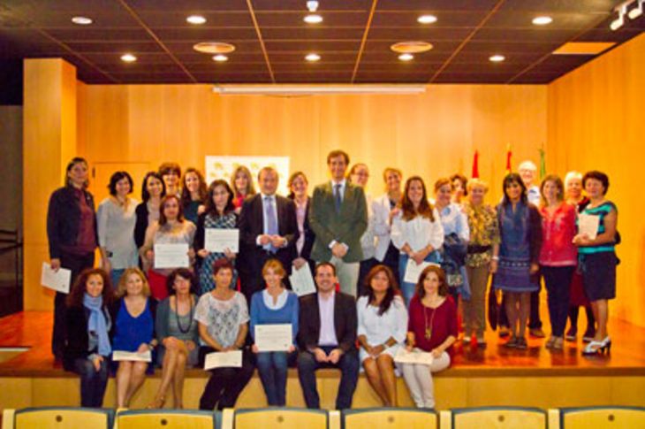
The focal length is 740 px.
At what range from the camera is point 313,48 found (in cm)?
865

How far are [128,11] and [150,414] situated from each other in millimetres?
4808

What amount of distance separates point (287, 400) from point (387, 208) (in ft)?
6.08

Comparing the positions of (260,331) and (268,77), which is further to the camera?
(268,77)

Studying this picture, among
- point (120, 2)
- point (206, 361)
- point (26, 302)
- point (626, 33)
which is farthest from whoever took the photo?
point (26, 302)

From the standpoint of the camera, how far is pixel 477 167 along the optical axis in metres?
10.8

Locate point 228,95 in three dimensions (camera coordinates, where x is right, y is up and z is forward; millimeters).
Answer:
(-1416, 1795, 11102)

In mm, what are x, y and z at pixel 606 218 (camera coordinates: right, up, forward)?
(2362, -29, 6133)

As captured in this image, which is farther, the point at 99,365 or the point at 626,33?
the point at 626,33

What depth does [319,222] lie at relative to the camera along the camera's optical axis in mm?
6148

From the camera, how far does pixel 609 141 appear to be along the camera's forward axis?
29.1 feet

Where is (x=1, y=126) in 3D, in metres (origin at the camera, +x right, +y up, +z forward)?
(-5.68, 1.56, 13.04)

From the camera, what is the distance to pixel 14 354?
22.8ft

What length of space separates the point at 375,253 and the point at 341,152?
946 mm

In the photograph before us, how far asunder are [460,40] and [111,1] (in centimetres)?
378

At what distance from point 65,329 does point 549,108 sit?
7915 mm

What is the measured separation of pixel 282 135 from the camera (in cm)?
1112

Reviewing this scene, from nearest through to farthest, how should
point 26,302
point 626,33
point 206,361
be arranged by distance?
point 206,361 → point 626,33 → point 26,302

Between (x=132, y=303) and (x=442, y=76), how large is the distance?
634 cm

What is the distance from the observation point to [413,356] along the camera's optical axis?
5516mm

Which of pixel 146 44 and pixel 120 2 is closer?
pixel 120 2

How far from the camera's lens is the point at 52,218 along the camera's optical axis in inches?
241

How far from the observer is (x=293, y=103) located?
11164mm
